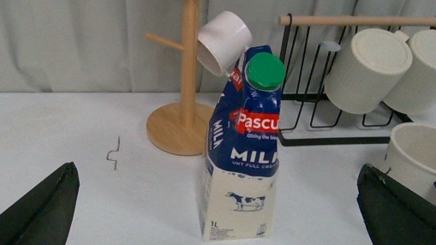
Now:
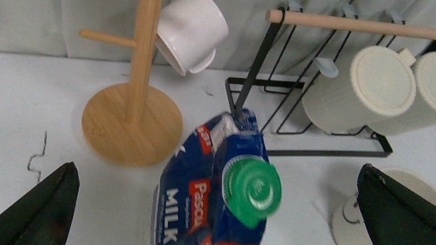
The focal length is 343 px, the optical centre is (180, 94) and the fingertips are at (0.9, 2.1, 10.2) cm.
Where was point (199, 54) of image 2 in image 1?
[232, 56]
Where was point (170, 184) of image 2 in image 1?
[216, 119]
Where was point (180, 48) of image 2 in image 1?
[218, 51]
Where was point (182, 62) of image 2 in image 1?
[221, 63]
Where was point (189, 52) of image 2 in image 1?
[225, 55]
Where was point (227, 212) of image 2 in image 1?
[251, 92]
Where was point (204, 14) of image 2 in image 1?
[232, 25]
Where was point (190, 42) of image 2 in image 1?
[225, 47]
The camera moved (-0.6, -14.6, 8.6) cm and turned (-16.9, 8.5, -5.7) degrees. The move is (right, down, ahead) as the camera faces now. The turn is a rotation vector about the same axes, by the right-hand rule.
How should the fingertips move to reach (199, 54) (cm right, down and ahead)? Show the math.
Same point in image 1: (232, 56)
Lens distortion: small
Corrected for the turn = (232, 56) rotated by (16.9, -8.5, 5.7) degrees = (192, -49)
Parallax in y = -49 - 54 = -103 px
Pixels from centre = -49 - 94 = -143 px
Depth = (focal length * move down - pixels from centre * move ahead) / parallax = (343 * (-14.6) - (-143) * 8.6) / (-103) = (-5007.8 - (-1229.8)) / (-103) = -3778 / (-103) = 36.7 cm
Right of the camera = (x - centre x) * depth / focal length = (199 - 180) * 36.7 / 343 = 2.0 cm
Down from the camera = (y - centre y) * depth / focal length = (54 - 94) * 36.7 / 343 = -4.3 cm
Offset = (right, down, depth) - fingertips = (2.0, -4.3, 36.7) - (0.9, 2.1, 10.2) = (1.1, -6.4, 26.5) cm
Between the fingers? no
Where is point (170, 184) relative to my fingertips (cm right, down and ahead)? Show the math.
Same point in image 1: (216, 119)
Lens distortion: small
Corrected for the turn = (216, 119) rotated by (16.9, -8.5, 5.7) degrees = (167, 18)
Parallax in y = 18 - 184 = -166 px
Pixels from centre = 18 - 94 = -76 px
Depth = (focal length * move down - pixels from centre * move ahead) / parallax = (343 * (-14.6) - (-76) * 8.6) / (-166) = (-5007.8 - (-653.6)) / (-166) = -4354.2 / (-166) = 26.2 cm
Right of the camera = (x - centre x) * depth / focal length = (170 - 180) * 26.2 / 343 = -0.8 cm
Down from the camera = (y - centre y) * depth / focal length = (184 - 94) * 26.2 / 343 = 6.9 cm
Offset = (right, down, depth) - fingertips = (-0.8, 6.9, 26.2) - (0.9, 2.1, 10.2) = (-1.7, 4.8, 16.0) cm
Between the fingers? no
